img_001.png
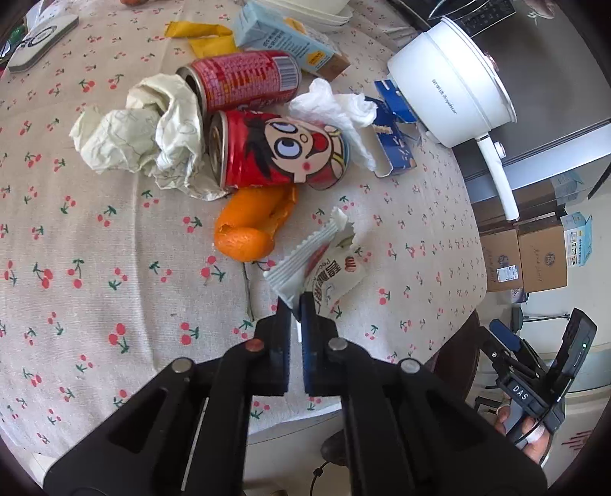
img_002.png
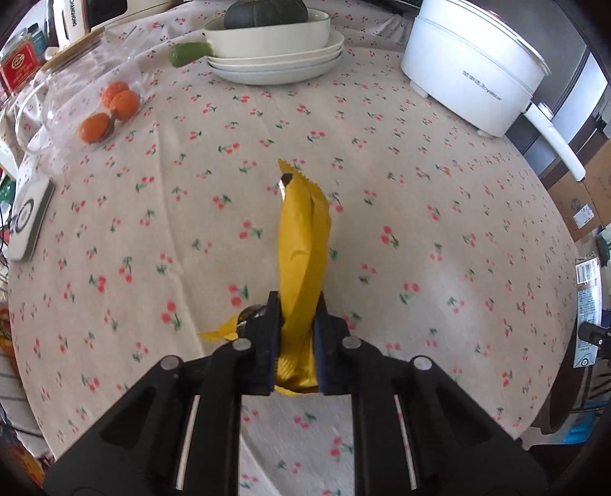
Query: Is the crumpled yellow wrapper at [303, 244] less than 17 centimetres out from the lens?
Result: yes
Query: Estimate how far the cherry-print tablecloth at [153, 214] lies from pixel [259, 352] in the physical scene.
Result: about 12.8 centimetres
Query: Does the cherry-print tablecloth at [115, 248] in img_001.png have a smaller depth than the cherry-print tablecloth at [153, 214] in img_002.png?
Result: yes
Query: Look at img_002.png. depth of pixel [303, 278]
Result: about 8.5 centimetres
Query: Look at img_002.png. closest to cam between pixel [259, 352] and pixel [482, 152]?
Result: pixel [259, 352]
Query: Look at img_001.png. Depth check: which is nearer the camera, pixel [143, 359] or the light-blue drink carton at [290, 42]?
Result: pixel [143, 359]
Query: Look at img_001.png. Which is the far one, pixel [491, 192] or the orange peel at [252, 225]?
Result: pixel [491, 192]
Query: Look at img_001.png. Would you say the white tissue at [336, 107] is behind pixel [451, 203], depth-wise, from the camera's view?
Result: no
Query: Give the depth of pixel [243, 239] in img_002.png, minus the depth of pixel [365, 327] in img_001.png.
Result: -3.0 centimetres
